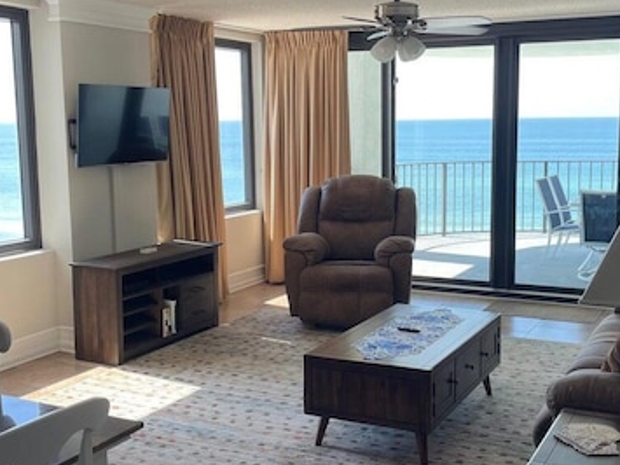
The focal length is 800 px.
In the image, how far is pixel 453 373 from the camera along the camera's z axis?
389 cm

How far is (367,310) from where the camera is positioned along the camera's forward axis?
586cm

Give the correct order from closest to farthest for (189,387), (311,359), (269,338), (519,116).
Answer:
(311,359), (189,387), (269,338), (519,116)

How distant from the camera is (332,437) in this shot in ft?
13.1

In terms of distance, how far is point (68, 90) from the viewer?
5.45 m

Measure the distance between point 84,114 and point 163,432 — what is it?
7.81ft

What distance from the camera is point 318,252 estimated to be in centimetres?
610

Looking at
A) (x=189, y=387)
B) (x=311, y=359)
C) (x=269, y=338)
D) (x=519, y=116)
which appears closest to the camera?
(x=311, y=359)

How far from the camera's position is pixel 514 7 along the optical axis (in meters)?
5.99

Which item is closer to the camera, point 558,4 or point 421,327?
point 421,327

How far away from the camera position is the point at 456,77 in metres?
7.16

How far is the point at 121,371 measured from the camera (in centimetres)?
516

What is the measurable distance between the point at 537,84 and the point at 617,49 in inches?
27.7

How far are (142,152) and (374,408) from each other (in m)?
3.07

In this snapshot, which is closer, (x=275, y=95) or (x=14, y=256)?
(x=14, y=256)

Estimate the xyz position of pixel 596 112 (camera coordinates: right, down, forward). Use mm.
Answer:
(2398, -1001, 6616)

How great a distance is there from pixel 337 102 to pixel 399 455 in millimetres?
4320

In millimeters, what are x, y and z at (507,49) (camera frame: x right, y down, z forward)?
(1694, -1564, 6812)

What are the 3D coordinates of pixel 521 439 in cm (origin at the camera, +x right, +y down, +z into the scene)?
(104, 102, 389)

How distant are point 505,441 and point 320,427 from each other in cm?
91

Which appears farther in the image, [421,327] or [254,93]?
[254,93]

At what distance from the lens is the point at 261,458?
3737mm

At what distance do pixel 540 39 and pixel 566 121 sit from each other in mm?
733
